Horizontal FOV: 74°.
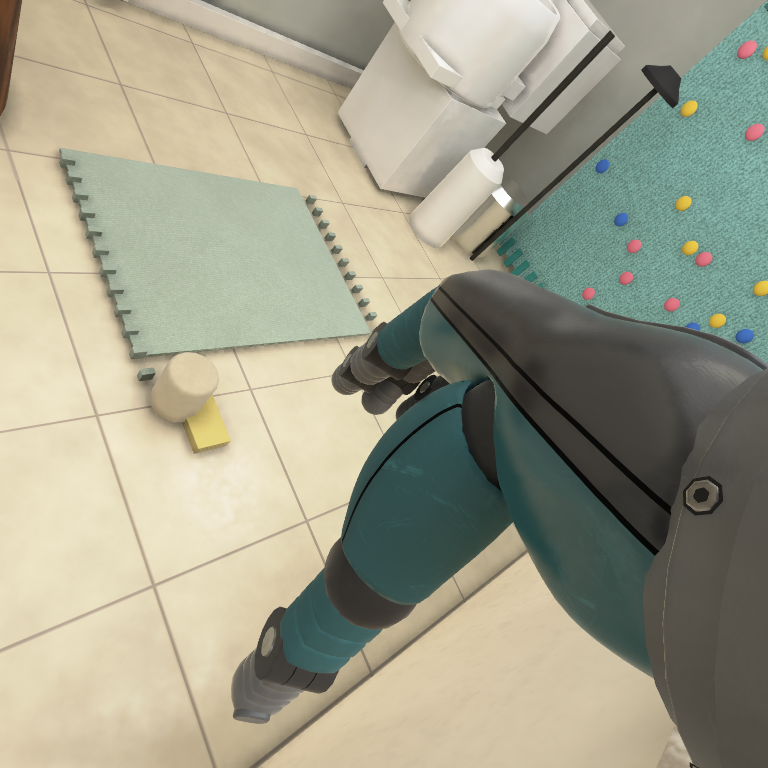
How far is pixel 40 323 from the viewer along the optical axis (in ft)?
3.45

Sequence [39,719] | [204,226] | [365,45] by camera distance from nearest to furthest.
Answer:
[39,719], [204,226], [365,45]

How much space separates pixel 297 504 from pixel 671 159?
6.506ft

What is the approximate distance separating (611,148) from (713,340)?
2502mm

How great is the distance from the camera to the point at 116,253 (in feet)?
4.02

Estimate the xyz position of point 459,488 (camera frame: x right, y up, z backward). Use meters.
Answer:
(0.013, -0.018, -0.088)

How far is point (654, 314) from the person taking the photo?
214.4 centimetres

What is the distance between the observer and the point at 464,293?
119 mm

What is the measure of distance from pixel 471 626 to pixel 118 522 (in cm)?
75.2

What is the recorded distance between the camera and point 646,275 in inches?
84.39

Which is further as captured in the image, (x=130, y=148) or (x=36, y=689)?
(x=130, y=148)

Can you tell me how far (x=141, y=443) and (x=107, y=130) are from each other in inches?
37.82

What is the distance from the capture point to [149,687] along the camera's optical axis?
2.829 ft

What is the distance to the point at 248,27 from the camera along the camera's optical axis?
204.2cm

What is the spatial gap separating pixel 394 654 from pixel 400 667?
4.90 inches

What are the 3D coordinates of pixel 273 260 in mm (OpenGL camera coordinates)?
(-340, 380, -1550)

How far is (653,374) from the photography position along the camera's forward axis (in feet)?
0.21

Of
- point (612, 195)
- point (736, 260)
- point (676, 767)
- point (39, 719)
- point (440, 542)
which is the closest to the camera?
point (440, 542)

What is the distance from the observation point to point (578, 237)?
7.594 feet

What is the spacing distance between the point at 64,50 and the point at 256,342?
3.478ft

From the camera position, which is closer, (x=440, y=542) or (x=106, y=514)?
(x=440, y=542)

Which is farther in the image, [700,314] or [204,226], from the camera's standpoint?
[700,314]

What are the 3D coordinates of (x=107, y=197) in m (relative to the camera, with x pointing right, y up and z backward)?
(-0.708, 0.478, -1.290)
